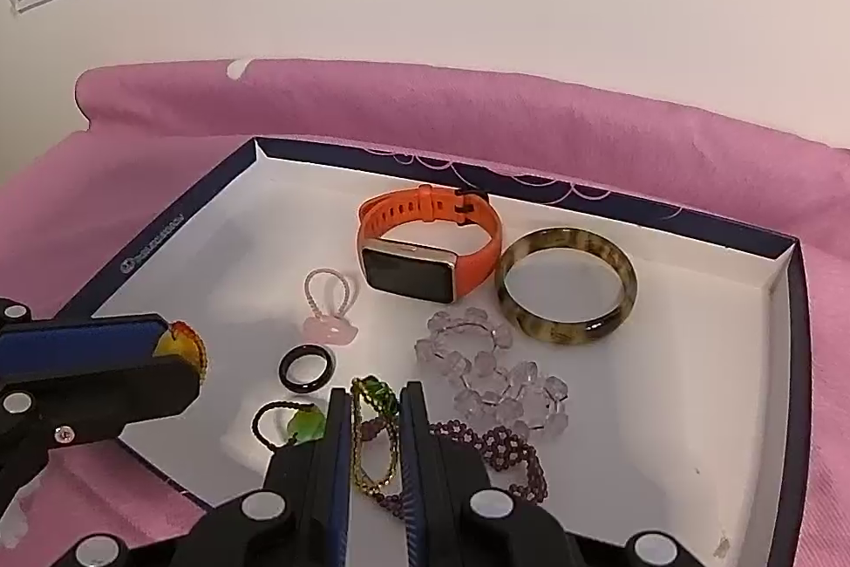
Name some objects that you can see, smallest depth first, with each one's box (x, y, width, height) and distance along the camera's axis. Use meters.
1. tortoiseshell bangle: [494, 228, 143, 117], 0.200 m
2. orange smartwatch: [357, 185, 145, 119], 0.216 m
3. pink hair tie: [302, 268, 55, 77], 0.225 m

